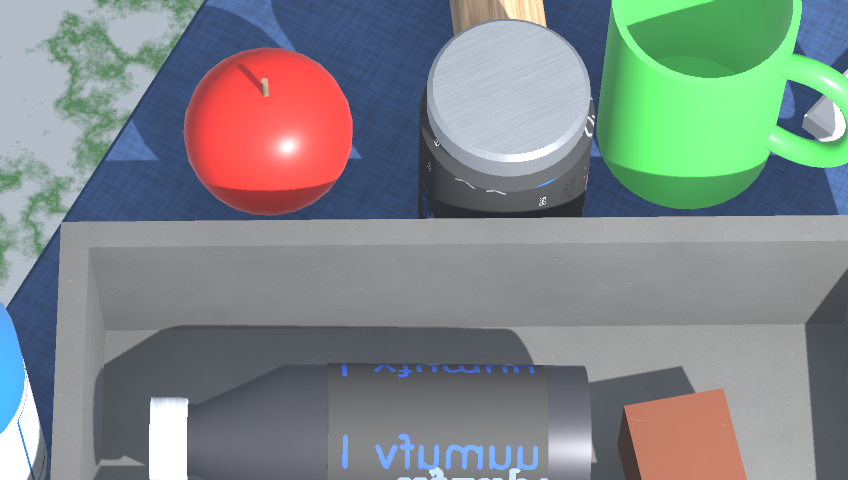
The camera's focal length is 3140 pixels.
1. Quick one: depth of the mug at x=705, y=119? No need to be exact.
In this image, the depth of the mug at x=705, y=119 is roughly 115 cm.
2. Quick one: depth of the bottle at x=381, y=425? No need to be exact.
In this image, the depth of the bottle at x=381, y=425 is roughly 109 cm.
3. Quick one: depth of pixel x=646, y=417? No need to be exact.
In this image, the depth of pixel x=646, y=417 is roughly 113 cm.
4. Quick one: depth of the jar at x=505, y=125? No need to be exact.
In this image, the depth of the jar at x=505, y=125 is roughly 111 cm.
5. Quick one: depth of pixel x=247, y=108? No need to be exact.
In this image, the depth of pixel x=247, y=108 is roughly 117 cm.
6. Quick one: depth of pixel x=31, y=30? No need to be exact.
In this image, the depth of pixel x=31, y=30 is roughly 194 cm.
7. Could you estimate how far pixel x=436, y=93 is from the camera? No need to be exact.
The distance from the camera to pixel x=436, y=93 is 112 cm.
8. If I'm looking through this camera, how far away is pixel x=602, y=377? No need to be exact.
The camera is separated from pixel x=602, y=377 by 118 cm.
